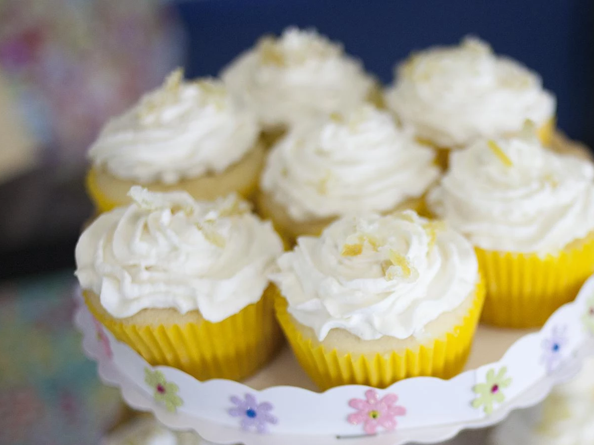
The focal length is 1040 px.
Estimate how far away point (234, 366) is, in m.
0.380
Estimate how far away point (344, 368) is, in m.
0.353
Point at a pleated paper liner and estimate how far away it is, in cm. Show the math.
Location: (386, 362)
Opposite edges: (297, 360), (470, 346)
Size in the image = sqrt((470 - 297)**2 + (360 - 346)**2) = 174 px
Actual size ~ 6.0 cm
Depth = focal length * actual size / size in the image = 1040 * 6.0 / 174 = 35.9 cm
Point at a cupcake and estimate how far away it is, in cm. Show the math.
Location: (379, 300)
Opposite edges: (276, 308), (483, 290)
Size in the image = sqrt((483 - 276)**2 + (308 - 290)**2) = 208 px
Actual size ~ 7.0 cm
Depth = focal length * actual size / size in the image = 1040 * 7.0 / 208 = 35.0 cm
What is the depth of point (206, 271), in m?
0.360
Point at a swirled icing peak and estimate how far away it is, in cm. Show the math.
Location: (177, 255)
Opposite edges: (76, 257), (281, 251)
Size in the image = sqrt((281 - 76)**2 + (257 - 251)**2) = 205 px
Actual size ~ 7.1 cm
Depth = focal length * actual size / size in the image = 1040 * 7.1 / 205 = 36.0 cm
